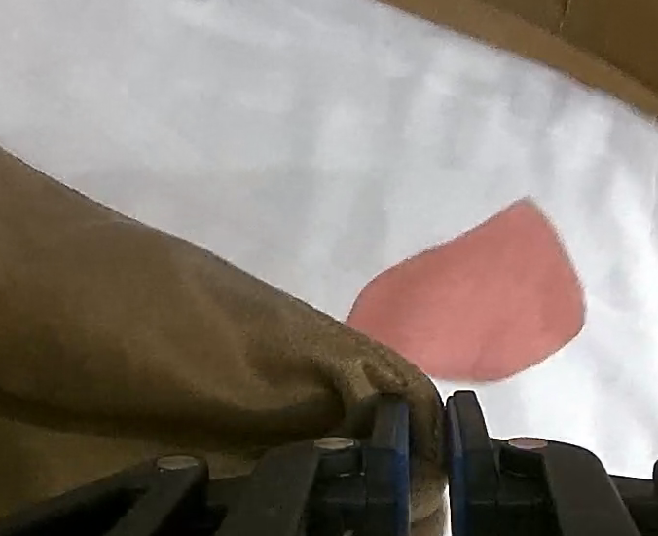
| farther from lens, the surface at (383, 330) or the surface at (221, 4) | surface at (221, 4) |
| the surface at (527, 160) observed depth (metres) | 0.23 |
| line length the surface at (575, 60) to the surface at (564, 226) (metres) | 0.10 |
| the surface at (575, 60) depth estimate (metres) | 0.29 |
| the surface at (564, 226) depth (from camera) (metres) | 0.22 |
